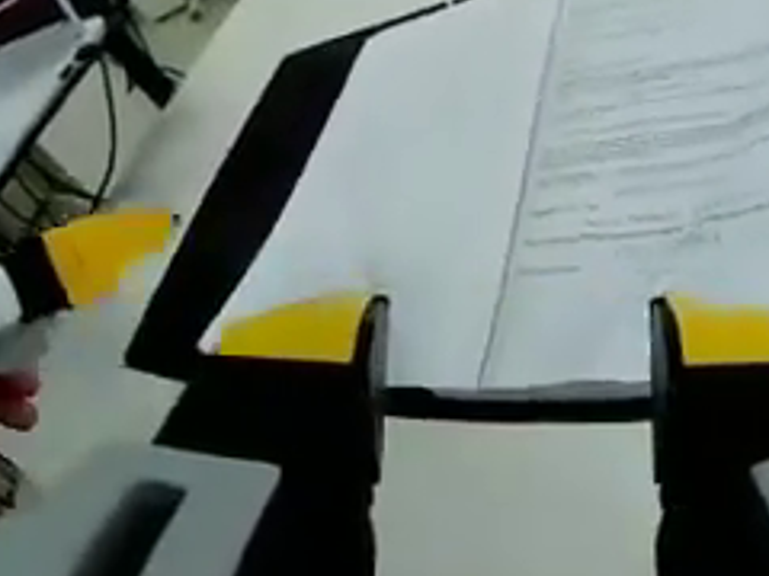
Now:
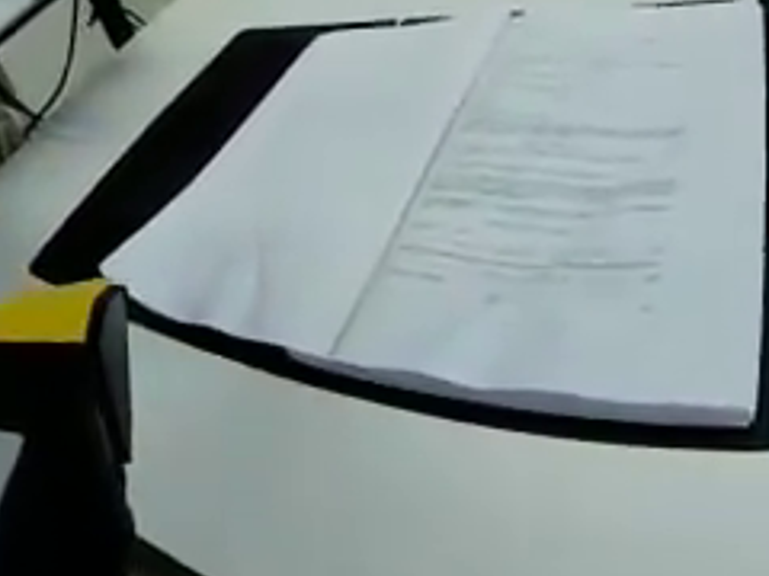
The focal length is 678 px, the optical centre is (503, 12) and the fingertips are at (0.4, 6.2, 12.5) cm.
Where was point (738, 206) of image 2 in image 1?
out of view
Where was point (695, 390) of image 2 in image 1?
out of view
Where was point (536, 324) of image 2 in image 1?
[701, 291]
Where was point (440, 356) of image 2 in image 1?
[604, 355]
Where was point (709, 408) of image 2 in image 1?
out of view
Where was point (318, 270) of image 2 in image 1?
[441, 290]
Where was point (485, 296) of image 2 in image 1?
[635, 273]
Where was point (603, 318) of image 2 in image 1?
out of view
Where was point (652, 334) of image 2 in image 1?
out of view
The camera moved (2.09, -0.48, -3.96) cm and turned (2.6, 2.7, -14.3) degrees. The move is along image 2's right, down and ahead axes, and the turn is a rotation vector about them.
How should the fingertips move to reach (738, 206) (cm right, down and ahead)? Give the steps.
Same point in image 1: out of view, so can't triangulate
Estimated depth ≈ 29.7 cm
Right of the camera ≈ 11.1 cm
Down from the camera ≈ 9.1 cm
Offset = (right, down, depth) − fingertips = (11.1, 9.1, 29.7) − (0.4, 6.2, 12.5) = (10.7, 2.9, 17.2) cm
Between the fingers? no
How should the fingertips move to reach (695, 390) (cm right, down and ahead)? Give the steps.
Same point in image 1: out of view, so can't triangulate
Estimated depth ≈ 22.0 cm
Right of the camera ≈ 7.2 cm
Down from the camera ≈ 14.3 cm
Offset = (right, down, depth) − fingertips = (7.2, 14.3, 22.0) − (0.4, 6.2, 12.5) = (6.8, 8.1, 9.5) cm
Between the fingers? no
